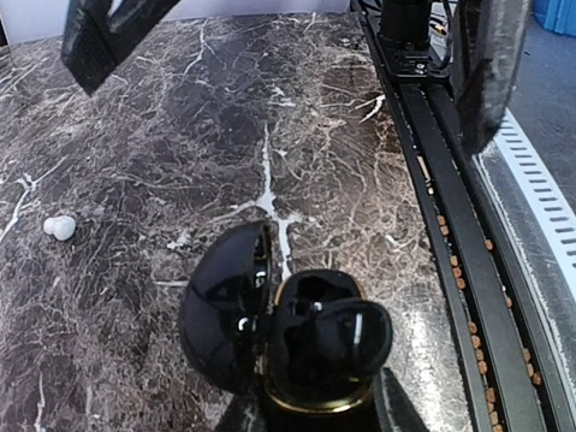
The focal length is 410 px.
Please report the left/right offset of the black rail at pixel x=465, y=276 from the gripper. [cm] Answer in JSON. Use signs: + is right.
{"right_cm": 9.7}

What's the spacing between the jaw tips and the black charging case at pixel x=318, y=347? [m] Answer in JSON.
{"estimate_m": 0.036}

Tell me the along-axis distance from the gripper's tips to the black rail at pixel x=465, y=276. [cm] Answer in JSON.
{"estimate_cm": 13.6}

